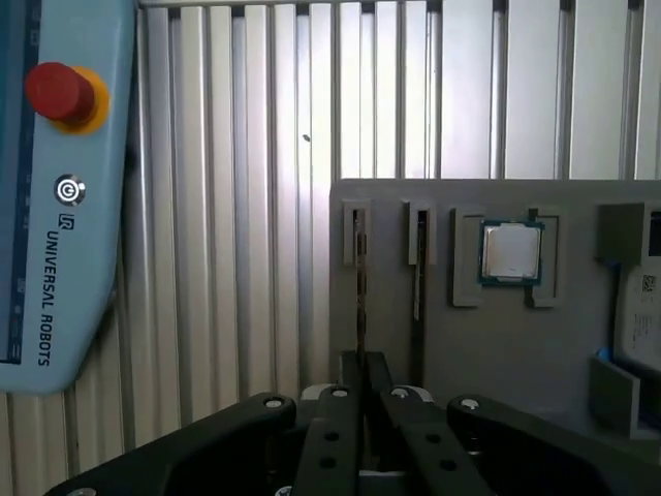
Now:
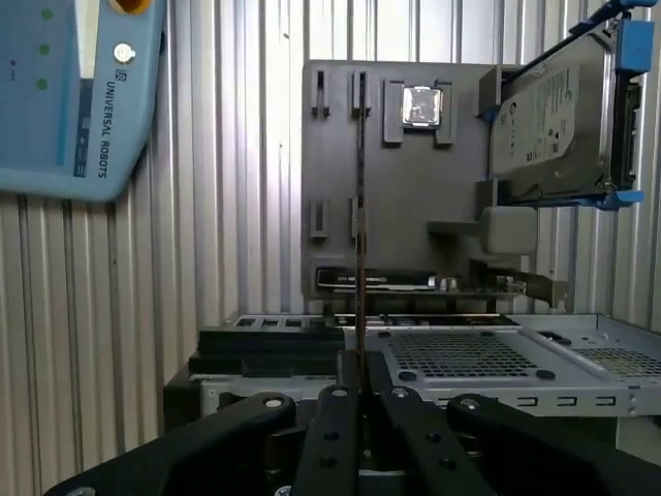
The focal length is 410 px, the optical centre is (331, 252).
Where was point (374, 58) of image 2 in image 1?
[437, 174]
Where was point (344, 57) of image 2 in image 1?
[392, 174]
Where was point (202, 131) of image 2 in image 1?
[189, 280]
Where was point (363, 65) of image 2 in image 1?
[420, 189]
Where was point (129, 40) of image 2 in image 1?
[78, 171]
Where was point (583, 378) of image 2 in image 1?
out of view
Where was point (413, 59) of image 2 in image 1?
[495, 172]
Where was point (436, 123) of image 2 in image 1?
[533, 277]
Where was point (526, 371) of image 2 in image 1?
out of view
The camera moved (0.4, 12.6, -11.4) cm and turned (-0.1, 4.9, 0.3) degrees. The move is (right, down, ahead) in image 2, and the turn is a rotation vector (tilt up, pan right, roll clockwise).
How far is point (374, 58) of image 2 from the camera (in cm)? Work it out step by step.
In image 1: (437, 174)
Lens distortion: small
With the camera's turn undone = (437, 174) rotated by (0.1, -4.9, -0.3) degrees = (400, 174)
Disparity in y = 174 - 58 = 116 px
Pixels from centre = 174 - 252 = -78 px
Depth = (focal length · move down - pixels from centre · move ahead) / disparity = (410 · 12.6 - (-78) · (-11.4)) / 116 = (5166 - 889.2) / 116 = 4276.8 / 116 = 36.9 cm
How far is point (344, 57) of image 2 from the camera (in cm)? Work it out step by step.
In image 1: (392, 174)
Lens distortion: small
With the camera's turn undone = (392, 174) rotated by (0.1, -4.9, -0.3) degrees = (356, 174)
Disparity in y = 174 - 57 = 117 px
Pixels from centre = 174 - 252 = -78 px
Depth = (focal length · move down - pixels from centre · move ahead) / disparity = (410 · 12.6 - (-78) · (-11.4)) / 117 = (5166 - 889.2) / 117 = 4276.8 / 117 = 36.6 cm
